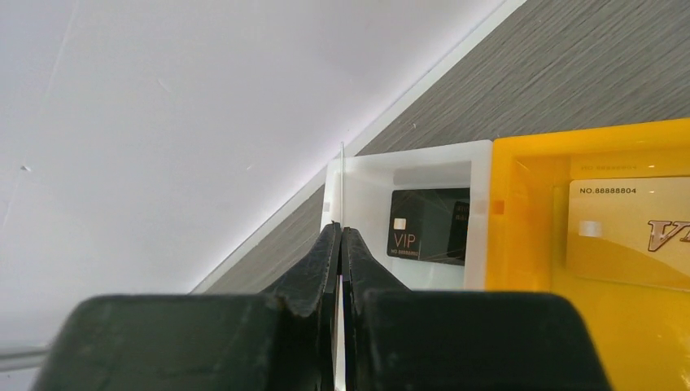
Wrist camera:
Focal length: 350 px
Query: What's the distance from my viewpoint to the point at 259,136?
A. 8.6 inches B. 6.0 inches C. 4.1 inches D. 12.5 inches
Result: D
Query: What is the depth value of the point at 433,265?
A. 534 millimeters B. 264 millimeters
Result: B
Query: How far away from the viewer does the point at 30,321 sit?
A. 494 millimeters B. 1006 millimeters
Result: A
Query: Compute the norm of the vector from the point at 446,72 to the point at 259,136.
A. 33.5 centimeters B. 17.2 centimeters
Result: B
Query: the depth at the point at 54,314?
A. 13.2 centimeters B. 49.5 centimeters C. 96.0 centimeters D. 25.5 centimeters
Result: B
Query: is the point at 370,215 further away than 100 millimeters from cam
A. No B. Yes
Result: B
